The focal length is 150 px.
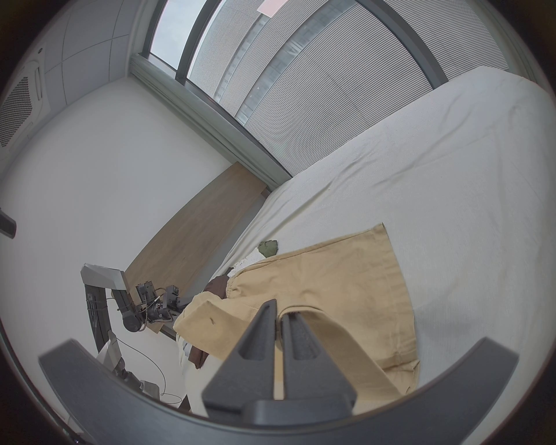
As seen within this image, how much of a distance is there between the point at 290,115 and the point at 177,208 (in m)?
1.125

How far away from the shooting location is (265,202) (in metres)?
1.370

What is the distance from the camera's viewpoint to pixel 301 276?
344mm

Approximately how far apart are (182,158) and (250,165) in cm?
63.0

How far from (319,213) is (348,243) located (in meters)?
0.207

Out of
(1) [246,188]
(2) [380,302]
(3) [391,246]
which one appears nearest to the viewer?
(2) [380,302]

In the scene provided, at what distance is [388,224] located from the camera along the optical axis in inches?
9.77

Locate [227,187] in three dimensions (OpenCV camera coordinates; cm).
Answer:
(-43.3, -31.3, 124.8)

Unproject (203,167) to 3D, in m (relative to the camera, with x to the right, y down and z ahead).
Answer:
(-0.679, -0.515, 1.240)

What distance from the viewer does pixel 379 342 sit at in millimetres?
133

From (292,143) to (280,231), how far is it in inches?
35.71

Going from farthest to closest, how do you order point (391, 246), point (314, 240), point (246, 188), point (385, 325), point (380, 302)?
point (246, 188)
point (314, 240)
point (391, 246)
point (380, 302)
point (385, 325)

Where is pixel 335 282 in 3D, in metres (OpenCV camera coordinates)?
(0.109, 0.110, 0.260)

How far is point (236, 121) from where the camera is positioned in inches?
48.08

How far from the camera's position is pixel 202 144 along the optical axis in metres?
1.292

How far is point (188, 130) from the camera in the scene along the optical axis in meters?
1.231

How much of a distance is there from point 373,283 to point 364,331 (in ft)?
0.244

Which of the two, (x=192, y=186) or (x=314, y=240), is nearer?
(x=314, y=240)

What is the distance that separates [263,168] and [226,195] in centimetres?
41.4

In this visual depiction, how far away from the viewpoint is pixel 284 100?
946mm

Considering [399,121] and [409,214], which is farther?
[399,121]

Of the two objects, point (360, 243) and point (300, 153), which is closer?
point (360, 243)

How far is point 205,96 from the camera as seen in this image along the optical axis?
108.6 cm
